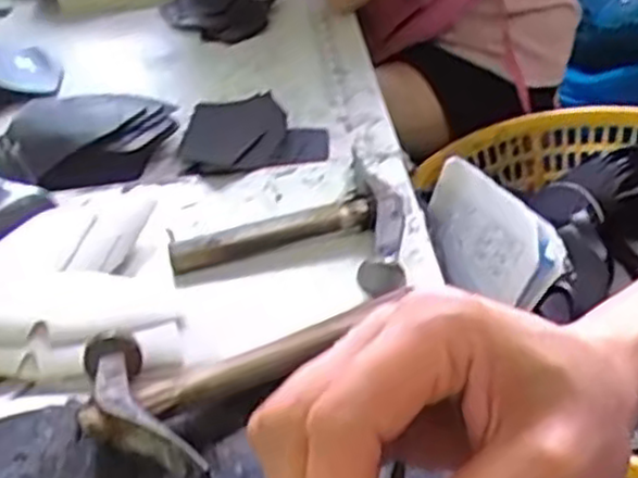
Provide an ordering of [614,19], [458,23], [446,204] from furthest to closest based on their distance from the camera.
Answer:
[614,19] → [458,23] → [446,204]

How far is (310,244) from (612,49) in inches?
53.11

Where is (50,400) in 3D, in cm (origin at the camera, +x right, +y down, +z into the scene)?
(-15.3, 9.2, 44.7)

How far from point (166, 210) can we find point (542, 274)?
26.7 cm

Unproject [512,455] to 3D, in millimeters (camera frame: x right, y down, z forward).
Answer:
(52, 58, 214)

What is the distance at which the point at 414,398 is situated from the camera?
210mm

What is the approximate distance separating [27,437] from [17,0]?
0.74m

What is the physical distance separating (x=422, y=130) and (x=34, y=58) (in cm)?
51.9

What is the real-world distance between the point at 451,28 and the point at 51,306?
2.483 feet

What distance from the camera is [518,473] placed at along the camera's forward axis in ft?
0.69

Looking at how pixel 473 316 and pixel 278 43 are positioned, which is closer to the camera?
pixel 473 316

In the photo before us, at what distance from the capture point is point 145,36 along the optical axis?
0.88 m

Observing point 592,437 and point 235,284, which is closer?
point 592,437

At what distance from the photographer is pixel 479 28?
1.04m

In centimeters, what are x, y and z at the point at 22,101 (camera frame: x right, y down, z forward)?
(-28.6, -13.3, 75.7)

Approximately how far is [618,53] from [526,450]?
1626 mm

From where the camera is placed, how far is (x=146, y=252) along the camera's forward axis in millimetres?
559

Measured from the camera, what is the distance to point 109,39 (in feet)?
2.94

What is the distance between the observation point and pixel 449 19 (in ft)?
3.45

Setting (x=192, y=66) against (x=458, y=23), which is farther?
(x=458, y=23)

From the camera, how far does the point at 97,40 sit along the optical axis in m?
0.89

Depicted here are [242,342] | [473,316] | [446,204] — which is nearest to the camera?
[473,316]

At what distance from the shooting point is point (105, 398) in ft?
1.27
